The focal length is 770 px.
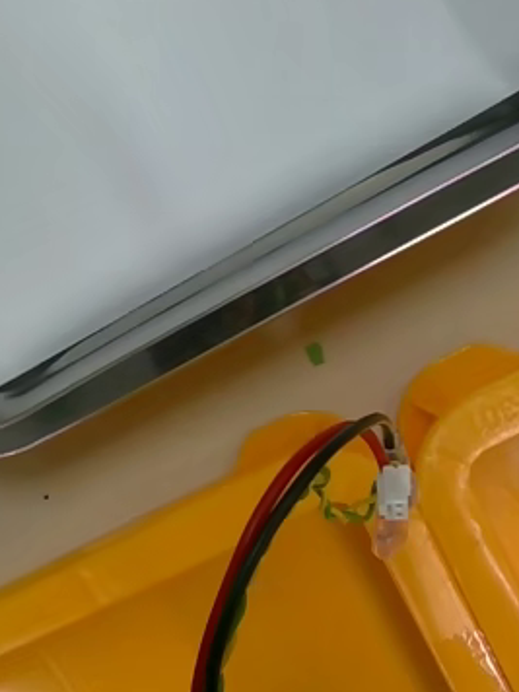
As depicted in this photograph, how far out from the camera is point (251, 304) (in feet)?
0.767

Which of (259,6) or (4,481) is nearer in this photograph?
(259,6)

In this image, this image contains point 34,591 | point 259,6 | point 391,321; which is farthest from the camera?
point 391,321

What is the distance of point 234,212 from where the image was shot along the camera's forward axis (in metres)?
0.255

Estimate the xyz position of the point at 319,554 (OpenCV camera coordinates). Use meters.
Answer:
(0.022, 0.077, 0.279)

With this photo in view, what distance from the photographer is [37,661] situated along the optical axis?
0.287 m

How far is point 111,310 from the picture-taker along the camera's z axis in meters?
0.261

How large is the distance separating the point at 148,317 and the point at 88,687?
152 mm

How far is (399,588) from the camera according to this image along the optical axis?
0.698ft

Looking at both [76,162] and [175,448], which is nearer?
[76,162]

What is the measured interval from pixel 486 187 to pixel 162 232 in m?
0.102

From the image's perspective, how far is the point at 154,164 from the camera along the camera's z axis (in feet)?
0.827

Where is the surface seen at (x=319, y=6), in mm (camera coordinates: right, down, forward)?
(18, -104, 244)

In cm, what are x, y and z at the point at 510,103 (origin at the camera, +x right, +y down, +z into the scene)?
(7.6, -7.4, 24.5)

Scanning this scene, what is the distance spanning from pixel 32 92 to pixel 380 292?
5.18 inches

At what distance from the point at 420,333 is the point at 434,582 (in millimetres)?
89

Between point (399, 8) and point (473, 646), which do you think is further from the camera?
point (399, 8)

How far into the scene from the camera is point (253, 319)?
234 mm

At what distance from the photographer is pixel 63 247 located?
25.7cm

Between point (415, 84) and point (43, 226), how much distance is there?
12.7cm

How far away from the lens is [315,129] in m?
0.250

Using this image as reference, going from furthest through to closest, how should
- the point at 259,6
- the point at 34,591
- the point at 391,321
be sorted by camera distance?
the point at 391,321, the point at 259,6, the point at 34,591

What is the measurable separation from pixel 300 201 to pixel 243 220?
0.019 meters
